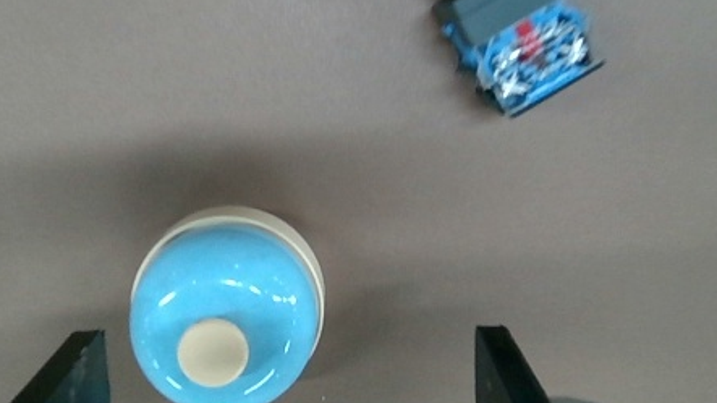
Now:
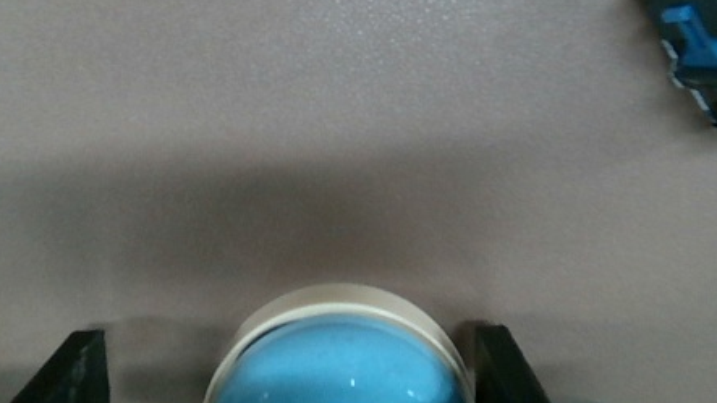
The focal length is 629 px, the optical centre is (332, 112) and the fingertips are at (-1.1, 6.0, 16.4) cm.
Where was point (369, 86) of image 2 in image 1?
[248, 68]
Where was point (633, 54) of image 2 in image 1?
[431, 53]
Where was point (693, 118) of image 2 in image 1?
[469, 100]
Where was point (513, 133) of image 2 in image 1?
[348, 105]
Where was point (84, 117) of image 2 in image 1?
[45, 82]
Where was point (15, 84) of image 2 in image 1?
out of view
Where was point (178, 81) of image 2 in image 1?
[115, 59]
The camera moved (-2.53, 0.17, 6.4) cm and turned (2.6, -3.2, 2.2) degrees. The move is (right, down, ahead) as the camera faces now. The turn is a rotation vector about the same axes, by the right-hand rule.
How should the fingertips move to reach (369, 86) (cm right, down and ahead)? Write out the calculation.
Match in image 1: (248, 68)
Lens distortion: small
Corrected for the turn = (248, 68) rotated by (-2.6, 3.2, -2.2) degrees = (283, 99)
Shift in x = 283 - 369 = -86 px
Pixels from centre = 283 - 332 = -49 px
Depth = (focal length × move right - pixels from centre × move ahead) / shift = (629 × (-2.53) - (-49) × 6.4) / (-86) = (-1591.37 - (-313.6)) / (-86) = -1277.77 / (-86) = 14.9 cm
Right of the camera = (x - centre x) × depth / focal length = (369 - 332) × 14.9 / 629 = 0.9 cm
Down from the camera = (y - centre y) × depth / focal length = (86 - 112) × 14.9 / 629 = -0.6 cm
Offset = (right, down, depth) - fingertips = (0.9, -0.6, 14.9) - (-1.1, 6.0, 16.4) = (2.0, -6.6, -1.5) cm
Is that point where the fingertips would close? no
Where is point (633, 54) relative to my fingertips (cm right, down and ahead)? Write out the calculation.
Match in image 1: (431, 53)
Lens distortion: small
Corrected for the turn = (431, 53) rotated by (-2.6, 3.2, -2.2) degrees = (465, 77)
Shift in x = 465 - 633 = -168 px
Pixels from centre = 465 - 332 = 133 px
Depth = (focal length × move right - pixels from centre × move ahead) / shift = (629 × (-2.53) - 133 × 6.4) / (-168) = (-1591.37 - 851.2) / (-168) = -2442.57 / (-168) = 14.5 cm
Right of the camera = (x - centre x) × depth / focal length = (633 - 332) × 14.5 / 629 = 6.9 cm
Down from the camera = (y - centre y) × depth / focal length = (54 - 112) × 14.5 / 629 = -1.3 cm
Offset = (right, down, depth) - fingertips = (6.9, -1.3, 14.5) - (-1.1, 6.0, 16.4) = (8.0, -7.3, -1.9) cm
Is that point where the fingertips would close? no
